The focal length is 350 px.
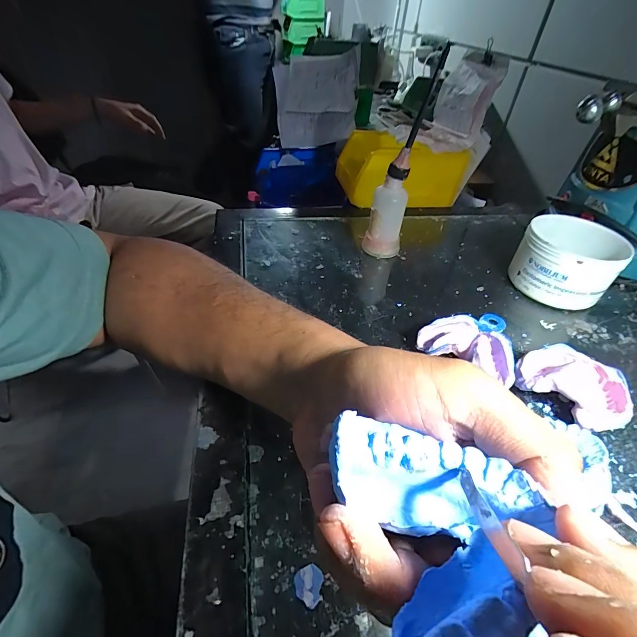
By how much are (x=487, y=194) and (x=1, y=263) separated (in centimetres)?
93.1

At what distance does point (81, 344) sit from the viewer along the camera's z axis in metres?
0.266

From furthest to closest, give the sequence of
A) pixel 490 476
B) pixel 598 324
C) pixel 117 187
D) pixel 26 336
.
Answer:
1. pixel 117 187
2. pixel 598 324
3. pixel 26 336
4. pixel 490 476

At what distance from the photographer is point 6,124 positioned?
2.689 feet

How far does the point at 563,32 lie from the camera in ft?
2.269

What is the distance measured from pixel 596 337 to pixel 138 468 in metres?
1.063

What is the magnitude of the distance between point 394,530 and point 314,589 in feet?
0.317

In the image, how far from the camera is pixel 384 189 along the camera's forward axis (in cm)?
36.5

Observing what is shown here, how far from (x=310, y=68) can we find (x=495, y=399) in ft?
2.399

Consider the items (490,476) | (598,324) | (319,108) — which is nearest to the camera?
(490,476)

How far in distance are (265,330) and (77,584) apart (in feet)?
0.974

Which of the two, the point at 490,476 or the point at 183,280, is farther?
the point at 183,280

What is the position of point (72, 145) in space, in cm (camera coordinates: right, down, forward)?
(-85.3, -60.0, 122.0)

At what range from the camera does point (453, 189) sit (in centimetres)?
51.0

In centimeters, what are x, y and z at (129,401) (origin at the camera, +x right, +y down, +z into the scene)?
(-61.7, 27.1, 115.3)

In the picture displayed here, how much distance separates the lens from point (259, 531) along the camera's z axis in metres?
0.195

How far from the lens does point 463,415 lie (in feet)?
0.395

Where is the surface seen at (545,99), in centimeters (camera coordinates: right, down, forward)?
(51.7, -49.7, 78.3)

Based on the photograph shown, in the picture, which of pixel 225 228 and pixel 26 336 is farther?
pixel 225 228

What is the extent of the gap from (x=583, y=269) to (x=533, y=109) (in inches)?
27.82

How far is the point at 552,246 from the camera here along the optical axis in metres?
0.326

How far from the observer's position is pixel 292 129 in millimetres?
713

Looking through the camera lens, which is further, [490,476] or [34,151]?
[34,151]
